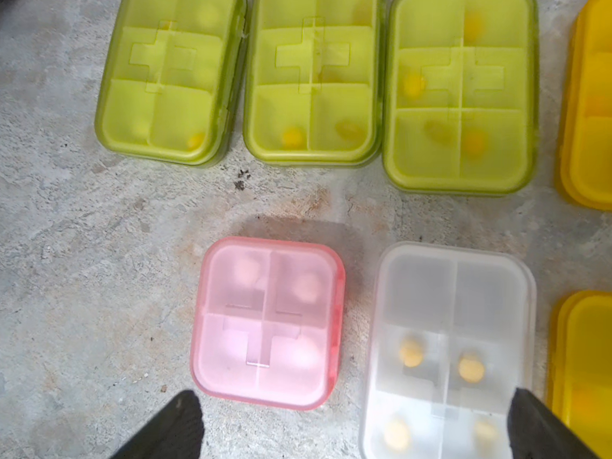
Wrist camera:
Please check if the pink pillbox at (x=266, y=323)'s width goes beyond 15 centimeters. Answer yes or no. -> no
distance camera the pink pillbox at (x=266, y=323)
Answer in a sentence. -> The pink pillbox at (x=266, y=323) has a depth from the camera of 170 millimeters.
